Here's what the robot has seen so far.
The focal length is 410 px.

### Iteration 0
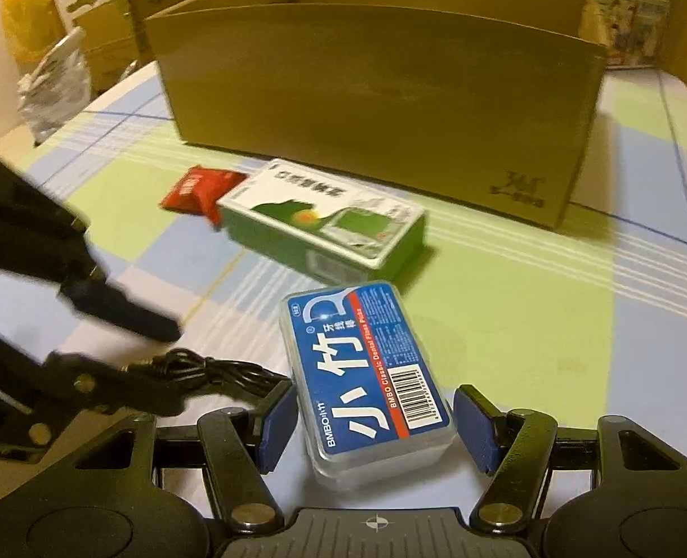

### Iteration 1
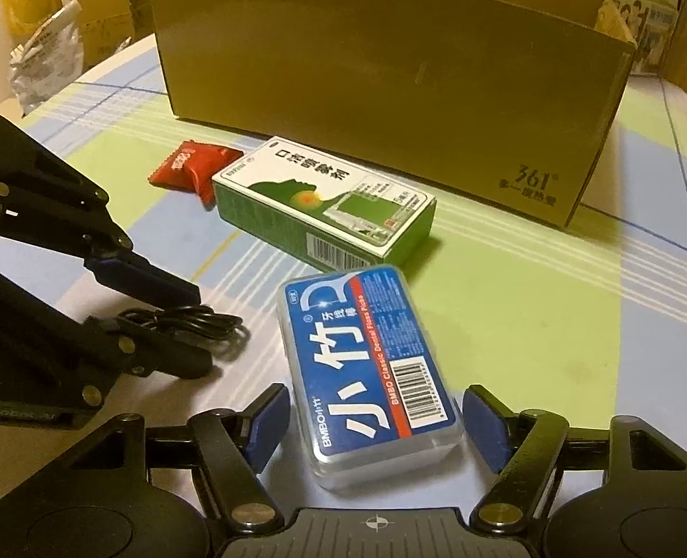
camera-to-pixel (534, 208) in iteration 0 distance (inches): 9.8
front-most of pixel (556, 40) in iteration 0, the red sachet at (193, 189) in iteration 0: pixel (556, 40) in iteration 0

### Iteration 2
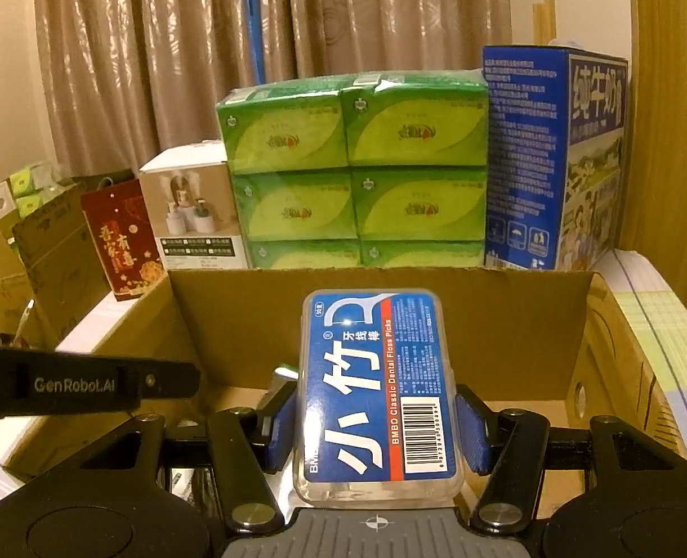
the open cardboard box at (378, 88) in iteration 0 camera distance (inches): 9.4
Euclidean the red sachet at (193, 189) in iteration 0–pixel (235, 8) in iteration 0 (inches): 5.1
